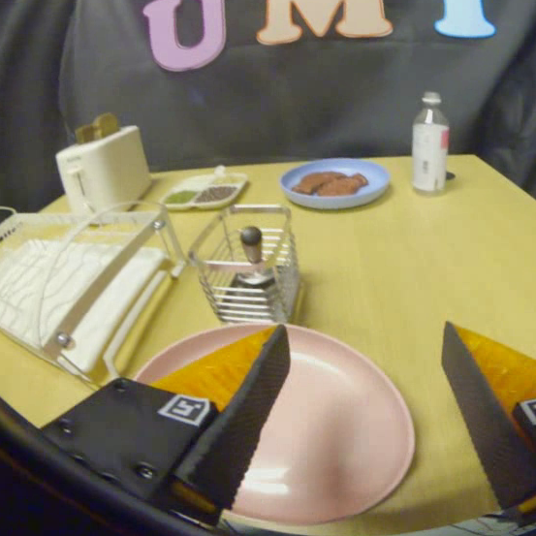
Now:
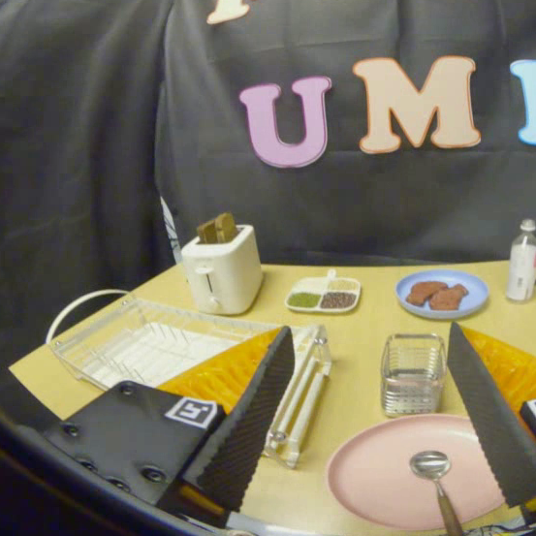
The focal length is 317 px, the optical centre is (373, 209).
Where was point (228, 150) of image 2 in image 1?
[128, 63]
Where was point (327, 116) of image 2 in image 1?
[226, 15]
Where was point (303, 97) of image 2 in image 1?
[203, 0]
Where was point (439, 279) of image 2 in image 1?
[336, 169]
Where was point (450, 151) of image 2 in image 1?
[357, 41]
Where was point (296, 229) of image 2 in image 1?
[195, 134]
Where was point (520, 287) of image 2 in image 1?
[426, 173]
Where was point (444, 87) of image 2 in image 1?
out of view
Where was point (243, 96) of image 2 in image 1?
[147, 9]
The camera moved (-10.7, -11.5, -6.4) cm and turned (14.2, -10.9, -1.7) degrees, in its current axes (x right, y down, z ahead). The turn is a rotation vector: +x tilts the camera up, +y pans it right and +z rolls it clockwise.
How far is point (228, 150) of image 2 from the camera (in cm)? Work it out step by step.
In image 1: (128, 63)
Lens distortion: too large to triangulate
Depth by eye ≈ 92.7 cm
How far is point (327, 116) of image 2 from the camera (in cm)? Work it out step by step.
In image 1: (226, 15)
Lens distortion: too large to triangulate
Depth by eye ≈ 87.4 cm
